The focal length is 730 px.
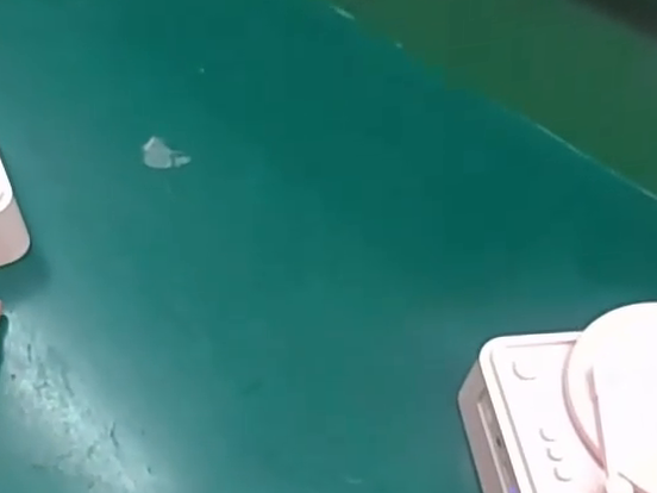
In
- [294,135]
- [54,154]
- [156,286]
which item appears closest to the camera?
[156,286]

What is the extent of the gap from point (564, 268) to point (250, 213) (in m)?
0.184

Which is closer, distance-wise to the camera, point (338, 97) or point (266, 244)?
point (266, 244)

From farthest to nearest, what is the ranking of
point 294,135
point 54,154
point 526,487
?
point 294,135 > point 54,154 > point 526,487

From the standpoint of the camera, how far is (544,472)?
0.311 metres

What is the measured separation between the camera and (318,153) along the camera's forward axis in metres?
0.495

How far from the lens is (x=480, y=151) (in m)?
0.497

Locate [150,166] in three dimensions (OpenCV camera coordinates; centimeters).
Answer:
(-11.4, -5.1, 46.4)

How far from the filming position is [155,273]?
420 mm

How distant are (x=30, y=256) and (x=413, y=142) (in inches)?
10.12

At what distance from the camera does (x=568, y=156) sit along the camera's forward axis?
1.628 ft

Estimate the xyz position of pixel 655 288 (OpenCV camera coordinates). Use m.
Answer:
(0.175, 0.024, 0.426)

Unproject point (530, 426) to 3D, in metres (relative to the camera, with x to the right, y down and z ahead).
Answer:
(0.085, 0.078, 0.324)

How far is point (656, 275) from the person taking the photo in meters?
0.435

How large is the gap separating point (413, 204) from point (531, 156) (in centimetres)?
8.5

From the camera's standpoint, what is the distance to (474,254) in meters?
0.448

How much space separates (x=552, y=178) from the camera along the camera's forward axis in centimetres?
48.1

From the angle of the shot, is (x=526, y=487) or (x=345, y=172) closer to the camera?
(x=526, y=487)

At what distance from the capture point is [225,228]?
44.6cm

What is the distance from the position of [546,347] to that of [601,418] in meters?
0.042

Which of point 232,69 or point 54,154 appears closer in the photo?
point 54,154

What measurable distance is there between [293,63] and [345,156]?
9.5 centimetres

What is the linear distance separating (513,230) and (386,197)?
78 millimetres
